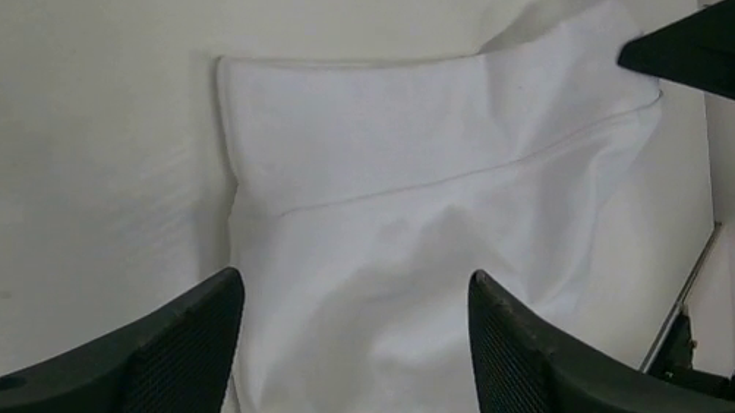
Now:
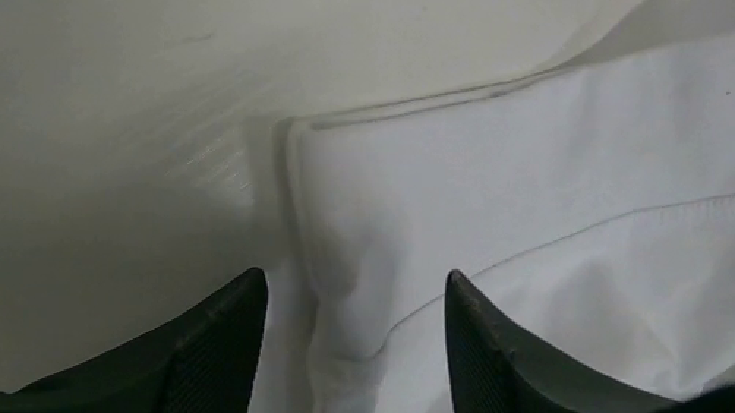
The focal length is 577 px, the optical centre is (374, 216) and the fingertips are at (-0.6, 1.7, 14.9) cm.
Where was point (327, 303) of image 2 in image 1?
[244, 186]
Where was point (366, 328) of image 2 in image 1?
[270, 200]
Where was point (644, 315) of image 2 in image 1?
[496, 247]
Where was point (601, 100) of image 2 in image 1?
[448, 88]
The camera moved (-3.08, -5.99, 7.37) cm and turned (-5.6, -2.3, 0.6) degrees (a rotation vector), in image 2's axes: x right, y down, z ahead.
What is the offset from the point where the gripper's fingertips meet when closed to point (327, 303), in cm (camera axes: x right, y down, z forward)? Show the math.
In image 1: (244, 186)
Lens distortion: small
With the camera's turn undone = (244, 186) rotated by (5.6, 2.3, -0.6) degrees = (266, 131)
Shift in y = 131 − 303 = -172 px
Pixels from centre = 131 − 216 = -85 px
Depth = (focal length × move down − pixels from centre × move ahead) ÷ shift = (577 × (-5.99) − (-85) × 7.37) ÷ (-172) = (-3456.23 − (-626.45)) ÷ (-172) = -2829.78 ÷ (-172) = 16.5 cm
Right of the camera = (x − centre x) × depth ÷ focal length = (327 − 374) × 16.5 ÷ 577 = -1.3 cm
Down from the camera = (y − centre y) × depth ÷ focal length = (303 − 216) × 16.5 ÷ 577 = 2.5 cm
Offset = (right, down, depth) − fingertips = (-1.3, 2.5, 16.5) − (-0.6, 1.7, 14.9) = (-0.7, 0.8, 1.6) cm
Is that point where the fingertips would close? maybe
